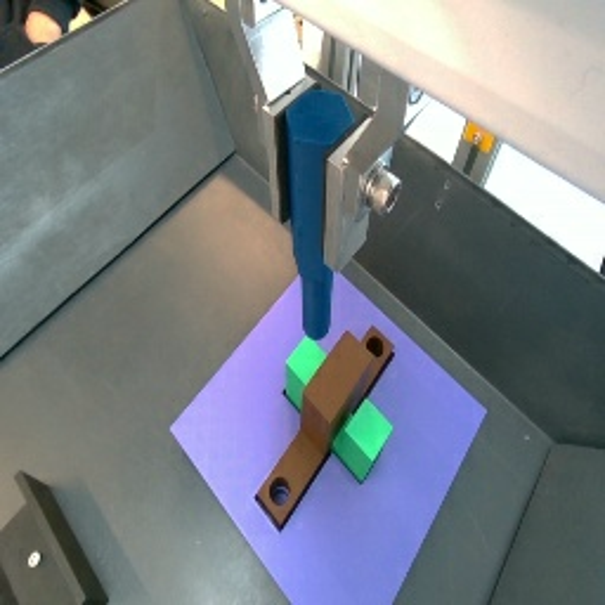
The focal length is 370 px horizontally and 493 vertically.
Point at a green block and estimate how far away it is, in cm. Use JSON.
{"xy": [365, 436], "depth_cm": 30.9}
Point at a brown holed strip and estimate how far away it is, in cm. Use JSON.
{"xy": [350, 369], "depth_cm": 30.7}
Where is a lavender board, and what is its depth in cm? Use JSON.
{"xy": [348, 540], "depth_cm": 32.6}
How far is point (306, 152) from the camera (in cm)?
11.8
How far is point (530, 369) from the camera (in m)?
0.405
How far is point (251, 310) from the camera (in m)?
0.485
